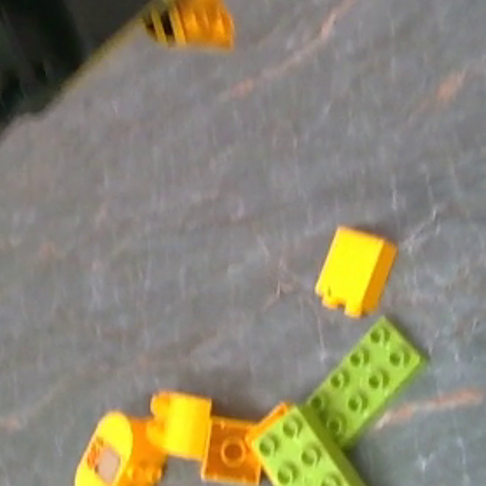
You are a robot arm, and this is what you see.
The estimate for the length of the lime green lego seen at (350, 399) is 0.061 metres.
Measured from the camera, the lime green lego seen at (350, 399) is 0.345 metres away.
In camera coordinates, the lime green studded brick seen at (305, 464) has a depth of 0.328 metres.
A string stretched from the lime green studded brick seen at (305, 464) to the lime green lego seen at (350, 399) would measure 0.040 metres.
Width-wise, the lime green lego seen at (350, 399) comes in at 0.031 metres.
